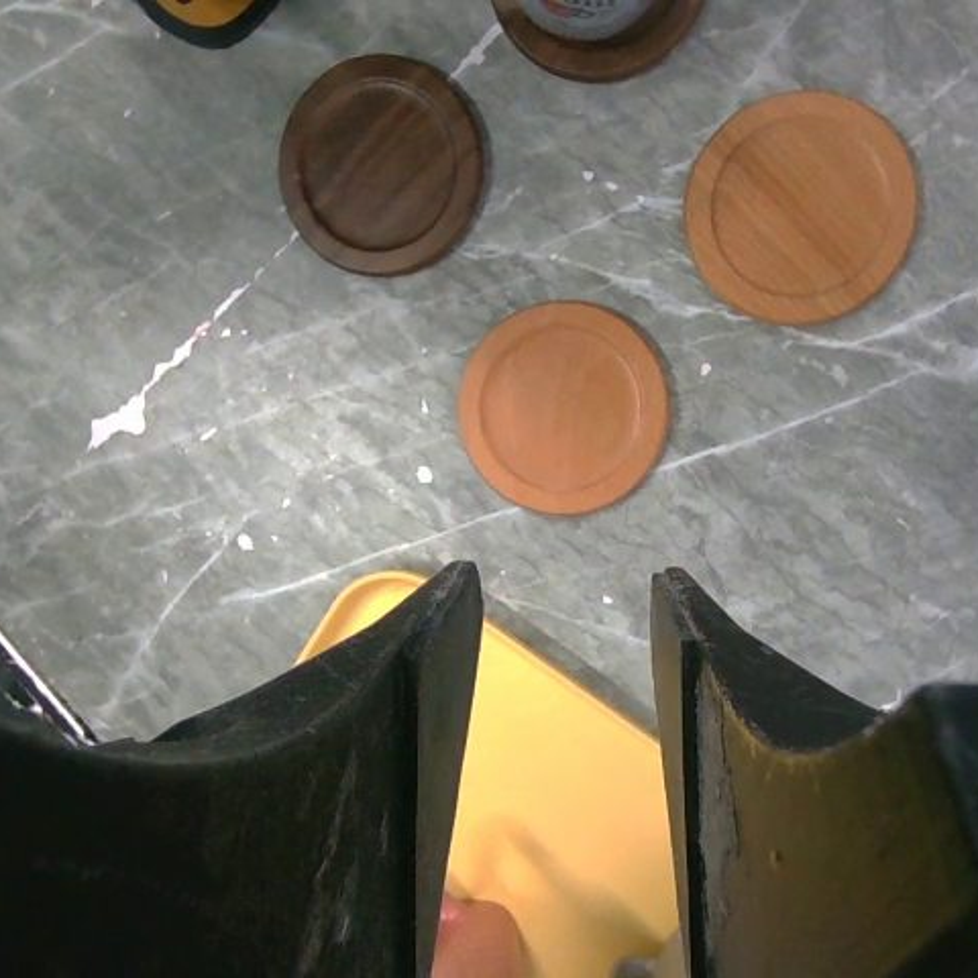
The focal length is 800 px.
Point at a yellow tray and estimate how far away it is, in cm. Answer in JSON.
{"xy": [561, 824], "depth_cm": 36.7}
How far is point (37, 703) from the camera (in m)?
0.401
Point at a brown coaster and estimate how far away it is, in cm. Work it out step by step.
Pixel: (799, 198)
Opposite edges: (685, 208), (915, 208)
Size in the image = 915 - 685 = 230 px
Physical size ~ 8.9 cm
Distance = focal length * physical size / size in the image = 800 * 8.9 / 230 = 31.0 cm
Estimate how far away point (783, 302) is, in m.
0.318
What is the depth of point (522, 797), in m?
0.368
